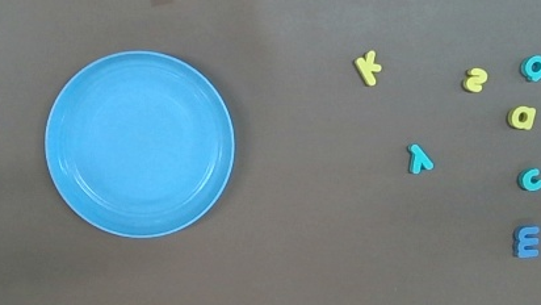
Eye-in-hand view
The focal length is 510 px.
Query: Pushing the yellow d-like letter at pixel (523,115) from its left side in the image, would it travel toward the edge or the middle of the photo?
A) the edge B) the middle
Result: A
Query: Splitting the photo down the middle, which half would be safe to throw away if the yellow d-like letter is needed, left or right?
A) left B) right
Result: A
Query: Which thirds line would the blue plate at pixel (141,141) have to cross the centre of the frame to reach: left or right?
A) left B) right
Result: B
